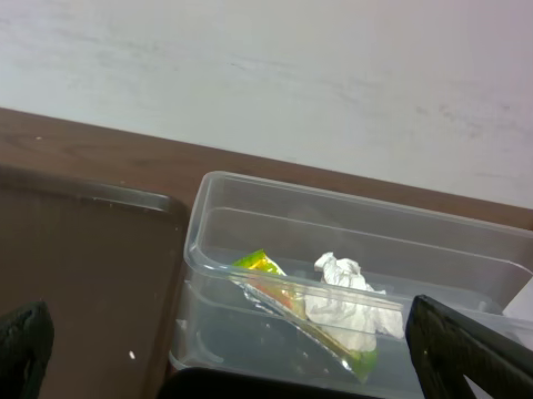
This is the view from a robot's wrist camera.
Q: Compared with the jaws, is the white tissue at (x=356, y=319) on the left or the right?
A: right
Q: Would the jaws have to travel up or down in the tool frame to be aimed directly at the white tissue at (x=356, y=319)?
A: down
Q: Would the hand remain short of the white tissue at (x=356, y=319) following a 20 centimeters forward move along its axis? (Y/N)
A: N
